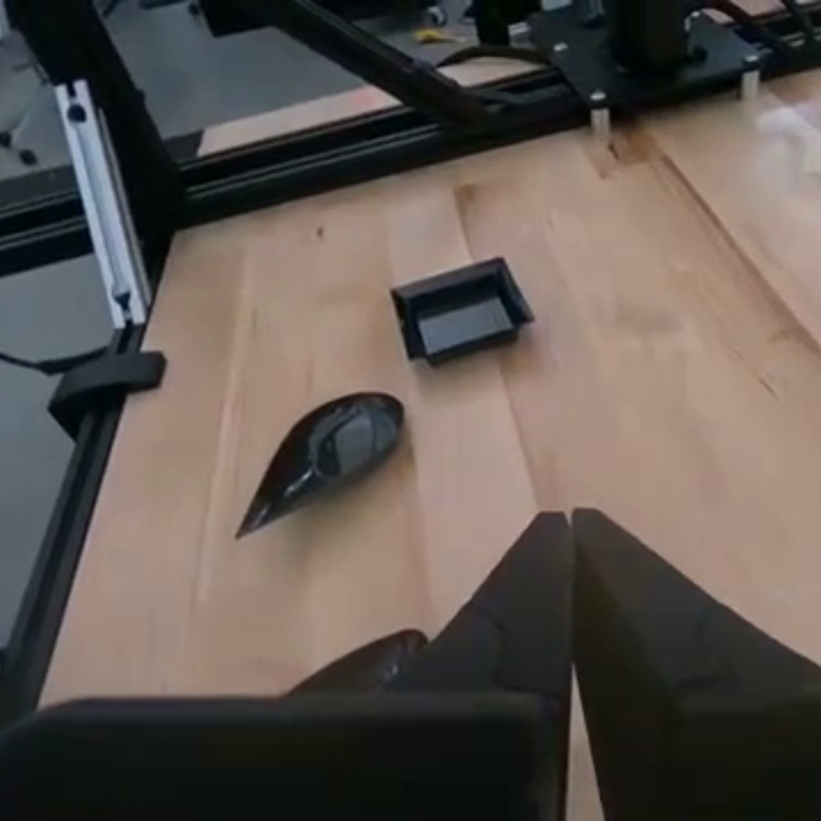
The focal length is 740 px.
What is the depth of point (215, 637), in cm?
27.5
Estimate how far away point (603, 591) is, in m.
0.08
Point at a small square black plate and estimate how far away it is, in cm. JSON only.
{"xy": [466, 311], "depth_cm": 37.8}
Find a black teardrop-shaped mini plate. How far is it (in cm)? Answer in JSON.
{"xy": [338, 445], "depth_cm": 31.9}
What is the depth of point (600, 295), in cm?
37.9
